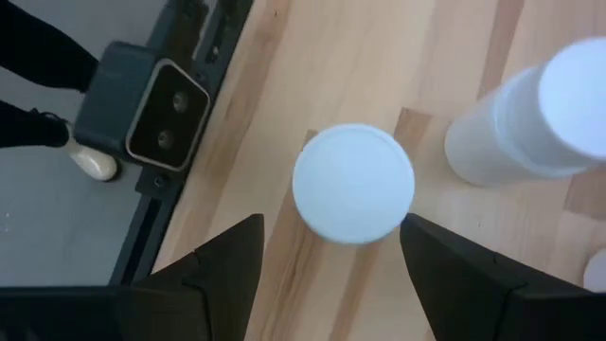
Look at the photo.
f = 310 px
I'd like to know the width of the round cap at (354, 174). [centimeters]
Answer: 3.5 cm
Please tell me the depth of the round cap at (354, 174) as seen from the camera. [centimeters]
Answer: 8.9 cm
